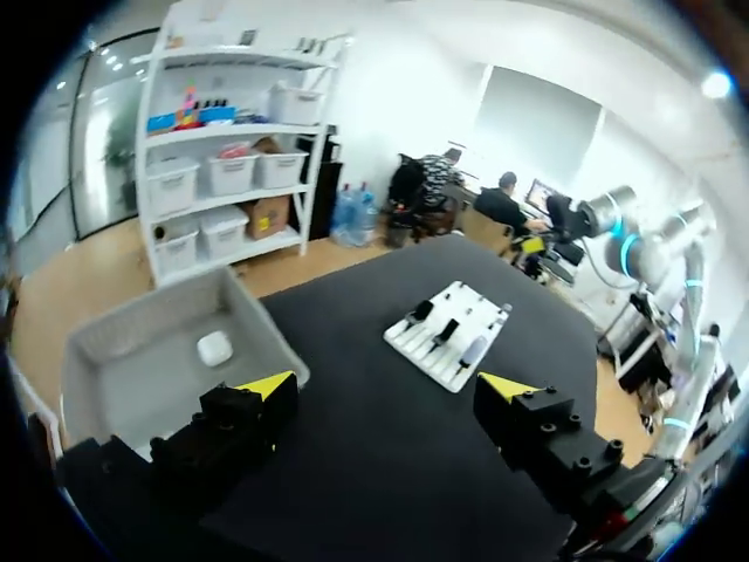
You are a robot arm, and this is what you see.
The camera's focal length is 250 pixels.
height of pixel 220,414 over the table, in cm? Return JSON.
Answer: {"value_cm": 22.7}
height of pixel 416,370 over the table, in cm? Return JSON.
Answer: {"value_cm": 0.0}
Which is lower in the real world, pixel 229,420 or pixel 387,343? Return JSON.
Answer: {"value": "pixel 387,343"}
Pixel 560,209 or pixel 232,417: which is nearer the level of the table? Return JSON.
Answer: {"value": "pixel 232,417"}
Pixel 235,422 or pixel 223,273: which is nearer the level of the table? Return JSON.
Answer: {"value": "pixel 223,273"}
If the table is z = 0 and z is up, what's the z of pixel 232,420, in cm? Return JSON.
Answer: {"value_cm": 22.8}
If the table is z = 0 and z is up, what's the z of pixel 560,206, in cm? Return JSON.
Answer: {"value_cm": 29.6}
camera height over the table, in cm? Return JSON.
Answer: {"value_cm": 30.7}
